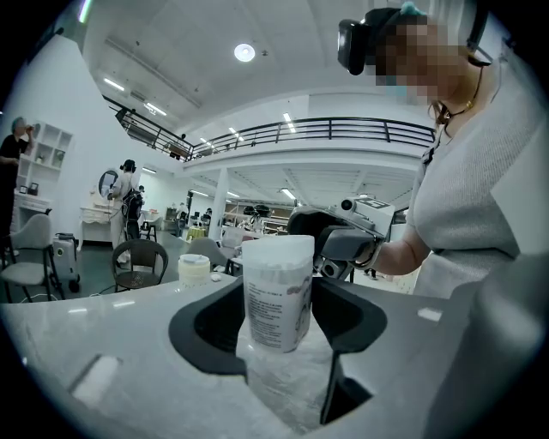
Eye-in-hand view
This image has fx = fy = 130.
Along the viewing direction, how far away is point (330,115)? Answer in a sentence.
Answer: From the lens, point (330,115) is about 2.56m away.
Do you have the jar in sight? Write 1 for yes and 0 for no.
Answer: 1
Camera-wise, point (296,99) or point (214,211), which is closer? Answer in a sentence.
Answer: Between point (296,99) and point (214,211), the lens is nearest to point (214,211).
